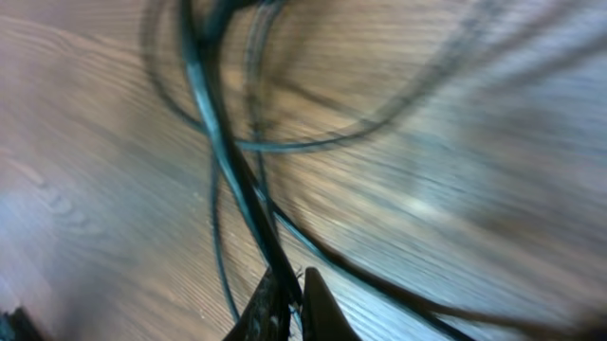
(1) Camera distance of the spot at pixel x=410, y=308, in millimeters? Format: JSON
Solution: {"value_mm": 130}
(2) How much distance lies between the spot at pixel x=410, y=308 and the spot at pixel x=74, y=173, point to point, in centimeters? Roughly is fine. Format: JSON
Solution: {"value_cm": 32}
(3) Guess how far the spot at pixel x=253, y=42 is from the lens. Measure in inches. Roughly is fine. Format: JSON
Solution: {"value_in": 7}
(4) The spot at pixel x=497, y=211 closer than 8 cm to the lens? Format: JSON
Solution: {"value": false}
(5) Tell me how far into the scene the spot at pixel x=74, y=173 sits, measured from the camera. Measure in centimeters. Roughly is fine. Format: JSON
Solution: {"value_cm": 29}
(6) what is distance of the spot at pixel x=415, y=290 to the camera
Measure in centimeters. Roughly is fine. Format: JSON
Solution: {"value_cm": 13}
